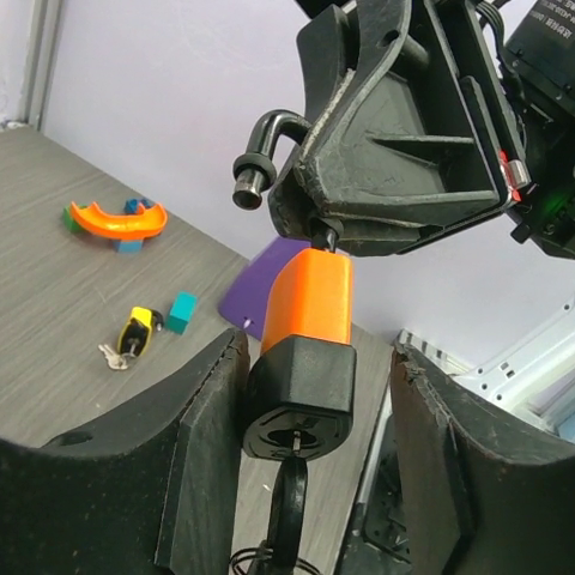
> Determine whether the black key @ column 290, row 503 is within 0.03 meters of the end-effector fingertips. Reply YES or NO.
NO
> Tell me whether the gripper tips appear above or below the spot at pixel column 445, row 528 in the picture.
above
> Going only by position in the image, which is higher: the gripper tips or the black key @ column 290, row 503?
the gripper tips
